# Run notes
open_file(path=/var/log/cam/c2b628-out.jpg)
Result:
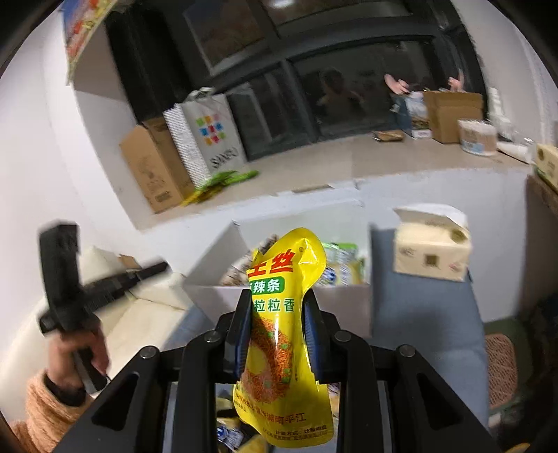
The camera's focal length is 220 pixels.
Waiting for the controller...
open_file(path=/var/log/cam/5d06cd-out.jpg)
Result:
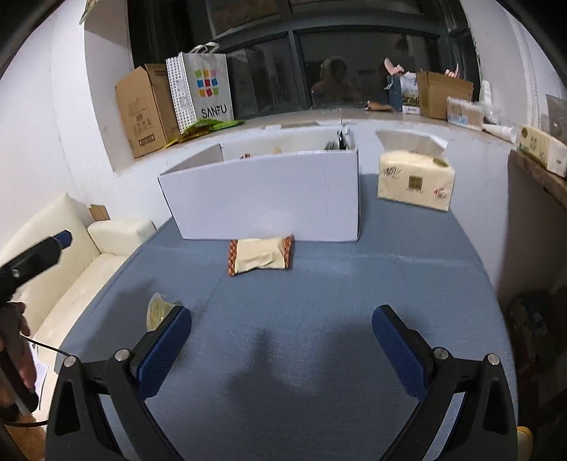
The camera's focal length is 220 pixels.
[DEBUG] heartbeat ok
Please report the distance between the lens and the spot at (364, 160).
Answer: 45 cm.
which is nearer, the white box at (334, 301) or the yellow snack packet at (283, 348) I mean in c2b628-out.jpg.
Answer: That would be the yellow snack packet.
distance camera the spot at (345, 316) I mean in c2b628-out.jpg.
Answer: Close to 24 cm.
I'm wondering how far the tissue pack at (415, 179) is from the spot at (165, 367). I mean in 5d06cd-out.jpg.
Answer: I'd say 38 cm.
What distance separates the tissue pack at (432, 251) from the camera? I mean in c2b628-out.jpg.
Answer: I'd say 26 cm.
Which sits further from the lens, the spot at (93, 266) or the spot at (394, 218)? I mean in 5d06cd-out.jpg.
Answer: The spot at (93, 266) sits farther back.
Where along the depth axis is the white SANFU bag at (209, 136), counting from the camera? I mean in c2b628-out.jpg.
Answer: 84 cm or so.
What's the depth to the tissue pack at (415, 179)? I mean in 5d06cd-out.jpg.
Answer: The camera is 29 cm from the tissue pack at (415, 179).
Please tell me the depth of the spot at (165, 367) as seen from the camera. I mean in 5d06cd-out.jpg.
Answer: Somewhere near 7 cm.
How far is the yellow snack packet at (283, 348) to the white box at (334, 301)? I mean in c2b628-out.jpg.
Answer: The distance is about 15 cm.
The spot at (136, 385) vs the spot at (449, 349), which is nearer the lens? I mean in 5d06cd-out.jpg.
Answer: The nearer one is the spot at (136, 385).
